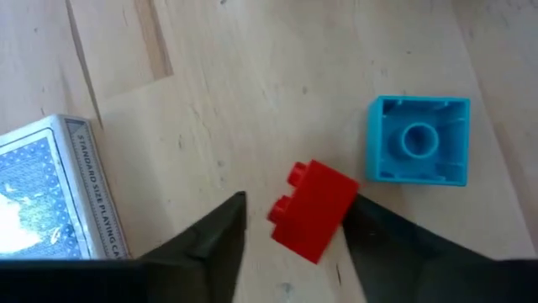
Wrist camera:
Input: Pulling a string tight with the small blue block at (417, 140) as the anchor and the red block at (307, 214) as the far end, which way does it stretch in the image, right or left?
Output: Left
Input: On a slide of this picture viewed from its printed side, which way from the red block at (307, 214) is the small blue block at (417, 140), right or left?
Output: Right
